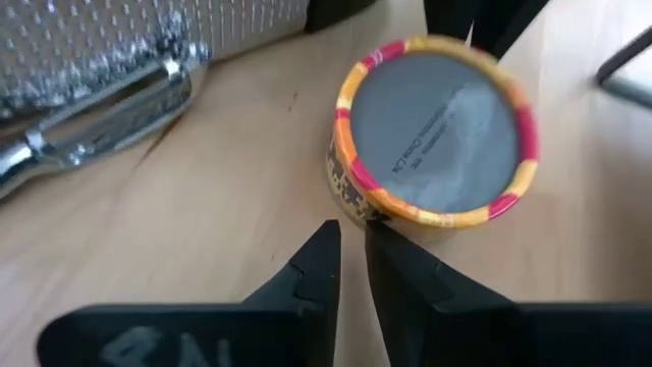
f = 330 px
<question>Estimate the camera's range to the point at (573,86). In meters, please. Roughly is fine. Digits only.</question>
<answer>0.17</answer>
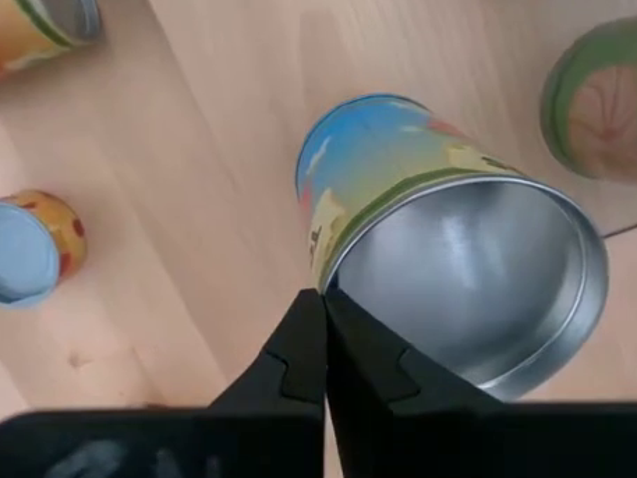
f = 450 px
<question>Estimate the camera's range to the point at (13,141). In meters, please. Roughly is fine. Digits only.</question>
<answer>0.25</answer>
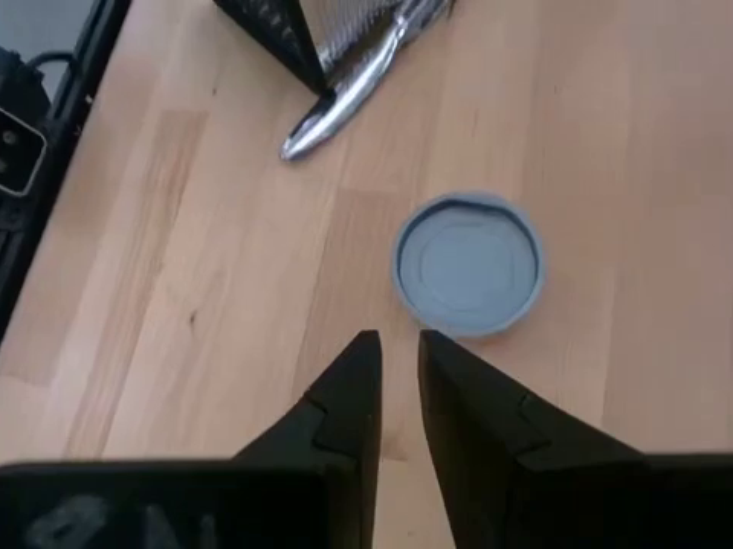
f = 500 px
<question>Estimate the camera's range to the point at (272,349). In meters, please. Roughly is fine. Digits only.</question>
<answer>0.25</answer>
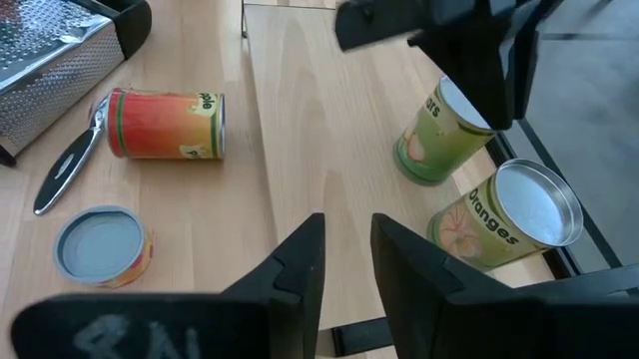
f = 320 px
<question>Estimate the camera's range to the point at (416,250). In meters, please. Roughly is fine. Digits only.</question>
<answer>0.08</answer>
